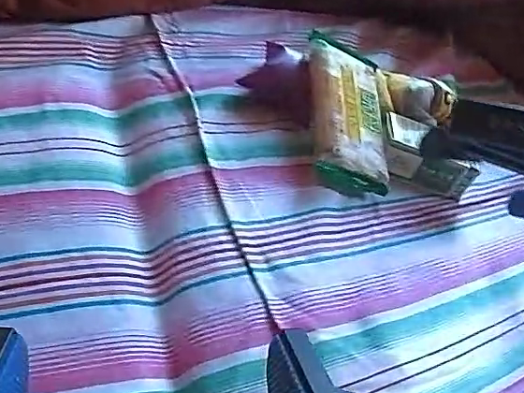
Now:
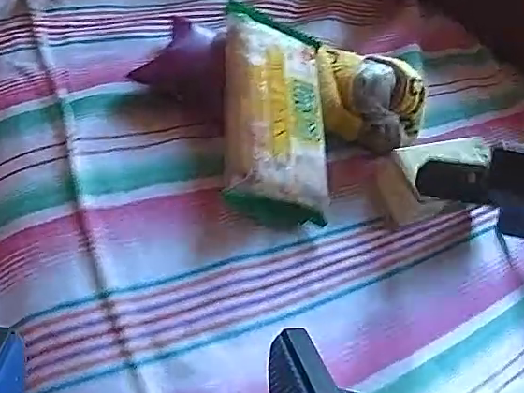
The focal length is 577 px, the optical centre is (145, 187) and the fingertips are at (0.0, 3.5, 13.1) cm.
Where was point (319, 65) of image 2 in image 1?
[377, 81]
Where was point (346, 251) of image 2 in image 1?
[401, 214]
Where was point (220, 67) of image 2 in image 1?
[305, 79]
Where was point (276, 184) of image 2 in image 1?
[352, 160]
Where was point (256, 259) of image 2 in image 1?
[336, 213]
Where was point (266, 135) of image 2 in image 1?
[343, 125]
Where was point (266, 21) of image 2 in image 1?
[339, 47]
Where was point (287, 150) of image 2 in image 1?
[358, 137]
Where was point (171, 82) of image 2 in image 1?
[266, 89]
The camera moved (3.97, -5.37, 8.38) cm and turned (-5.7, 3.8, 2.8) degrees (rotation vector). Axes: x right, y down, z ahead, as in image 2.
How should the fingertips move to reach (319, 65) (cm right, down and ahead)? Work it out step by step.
Match in image 1: (377, 81)
Lens distortion: too large to triangulate
Depth by eye ≈ 28.6 cm
Right of the camera ≈ 9.0 cm
Down from the camera ≈ -6.3 cm
From the fingertips = (right, down, depth) − fingertips = (9.0, -6.3, 28.6) − (0.0, 3.5, 13.1) = (9.0, -9.8, 15.5) cm
Between the fingers? no
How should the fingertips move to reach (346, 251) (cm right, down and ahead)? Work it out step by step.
Match in image 1: (401, 214)
Lens distortion: large, but it mostly cancels out here
Without the rotation = (401, 214) rotated by (5.7, -3.8, -2.8) degrees = (356, 145)
Disparity in y = 145 − 251 = -106 px
Pixels from centre = 145 − 187 = -42 px
Depth = (focal length × move down − pixels from centre × move ahead) / disparity = (577 × (-5.37) − (-42) × 8.38) / (-106) = (-3098.49 − (-351.96)) / (-106) = -2746.53 / (-106) = 25.9 cm
Right of the camera ≈ 9.4 cm
Down from the camera ≈ 3.0 cm
From the fingertips = (right, down, depth) − fingertips = (9.4, 3.0, 25.9) − (0.0, 3.5, 13.1) = (9.4, -0.5, 12.8) cm
Between the fingers? no
